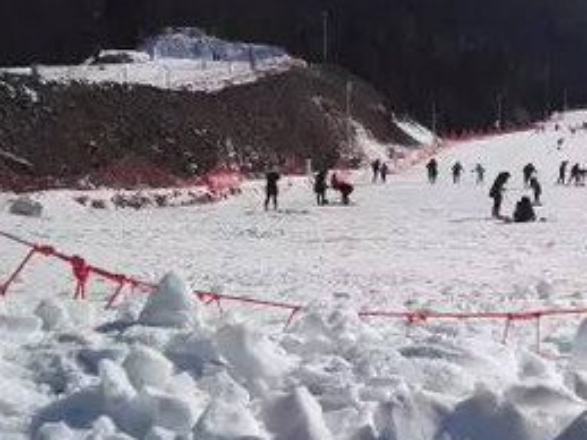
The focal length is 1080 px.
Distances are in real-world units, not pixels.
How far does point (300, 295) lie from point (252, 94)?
54.9 m

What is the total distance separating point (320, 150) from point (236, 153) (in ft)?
40.8

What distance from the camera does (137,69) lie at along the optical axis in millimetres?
65016

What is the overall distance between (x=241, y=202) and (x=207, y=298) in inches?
918

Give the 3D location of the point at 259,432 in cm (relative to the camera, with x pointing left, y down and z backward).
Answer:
(15, 94, -490)

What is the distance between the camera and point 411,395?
16.1 feet

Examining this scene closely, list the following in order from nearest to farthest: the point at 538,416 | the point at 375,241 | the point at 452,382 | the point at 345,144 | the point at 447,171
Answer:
the point at 538,416 → the point at 452,382 → the point at 375,241 → the point at 447,171 → the point at 345,144

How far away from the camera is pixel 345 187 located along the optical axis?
34.2 meters

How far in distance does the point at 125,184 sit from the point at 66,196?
1087 cm

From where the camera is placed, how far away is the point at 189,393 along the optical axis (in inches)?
222

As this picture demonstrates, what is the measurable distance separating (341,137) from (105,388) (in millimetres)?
69473

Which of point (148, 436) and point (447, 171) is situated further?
point (447, 171)

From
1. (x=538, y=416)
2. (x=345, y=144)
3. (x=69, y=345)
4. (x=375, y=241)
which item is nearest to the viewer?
(x=538, y=416)

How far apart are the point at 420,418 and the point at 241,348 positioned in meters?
1.53

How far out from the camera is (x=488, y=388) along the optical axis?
15.8ft

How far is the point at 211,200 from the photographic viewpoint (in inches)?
1463

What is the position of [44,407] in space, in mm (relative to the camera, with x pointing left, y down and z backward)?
(1225, 920, -5513)

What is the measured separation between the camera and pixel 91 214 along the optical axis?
97.1 feet

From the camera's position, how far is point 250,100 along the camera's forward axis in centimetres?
6652

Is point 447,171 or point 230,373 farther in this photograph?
point 447,171

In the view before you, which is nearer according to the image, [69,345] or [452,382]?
[452,382]

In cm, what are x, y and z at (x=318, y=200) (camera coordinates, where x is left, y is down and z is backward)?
(-83, -64, -3540)

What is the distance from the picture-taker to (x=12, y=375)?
609cm
